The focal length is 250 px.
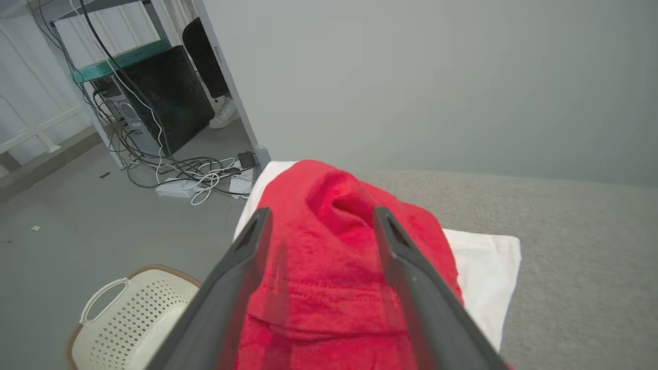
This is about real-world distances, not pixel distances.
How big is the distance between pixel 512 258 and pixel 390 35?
1.261ft

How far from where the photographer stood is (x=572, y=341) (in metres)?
0.155

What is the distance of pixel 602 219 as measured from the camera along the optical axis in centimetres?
22.8

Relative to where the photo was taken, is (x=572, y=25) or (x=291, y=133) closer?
(x=572, y=25)

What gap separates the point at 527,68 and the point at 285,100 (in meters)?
0.463

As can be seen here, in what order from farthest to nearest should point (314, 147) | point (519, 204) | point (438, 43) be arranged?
1. point (314, 147)
2. point (438, 43)
3. point (519, 204)

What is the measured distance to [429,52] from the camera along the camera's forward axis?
0.422 m

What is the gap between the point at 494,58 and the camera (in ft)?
1.287

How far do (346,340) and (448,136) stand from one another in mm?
479

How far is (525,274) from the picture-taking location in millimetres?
198

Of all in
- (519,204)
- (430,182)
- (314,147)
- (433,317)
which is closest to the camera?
(433,317)

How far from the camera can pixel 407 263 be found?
0.244ft

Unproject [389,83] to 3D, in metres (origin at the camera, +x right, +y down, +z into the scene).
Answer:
(0.121, -0.182, 0.481)

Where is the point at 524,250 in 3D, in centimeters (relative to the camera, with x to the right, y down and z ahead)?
(17.2, 6.1, 21.6)

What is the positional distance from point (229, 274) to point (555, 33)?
504mm

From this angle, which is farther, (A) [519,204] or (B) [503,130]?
(B) [503,130]

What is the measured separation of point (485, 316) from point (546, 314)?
42mm

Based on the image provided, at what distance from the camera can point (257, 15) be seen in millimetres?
492

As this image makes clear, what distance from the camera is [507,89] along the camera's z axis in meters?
0.411

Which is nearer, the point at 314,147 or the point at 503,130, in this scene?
the point at 503,130

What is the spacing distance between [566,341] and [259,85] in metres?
0.635

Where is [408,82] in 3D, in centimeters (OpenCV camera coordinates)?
(15.2, -17.9, 46.8)

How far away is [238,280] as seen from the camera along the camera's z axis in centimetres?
7.2
